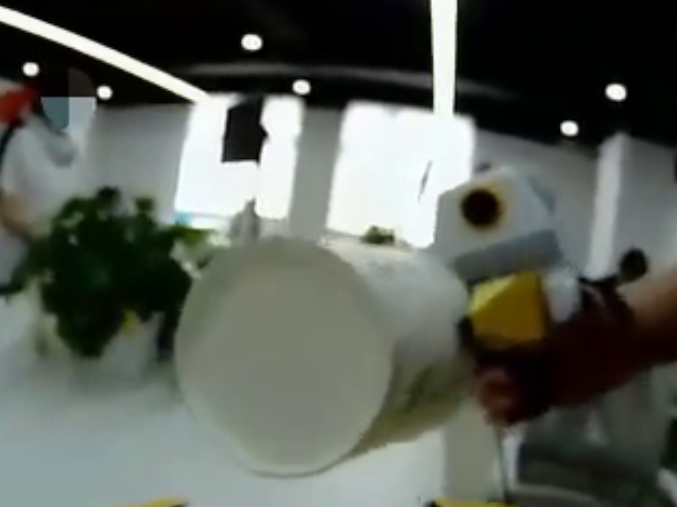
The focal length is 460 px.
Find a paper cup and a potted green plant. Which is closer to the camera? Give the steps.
Paper cup: at (322, 357), depth ≈ 9.2 cm
Potted green plant: at (111, 270), depth ≈ 64.6 cm
Comparison: 9.2 < 64.6
Closer: paper cup
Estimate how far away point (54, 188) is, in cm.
133.5
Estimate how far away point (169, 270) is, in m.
0.718
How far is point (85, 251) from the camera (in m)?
0.635
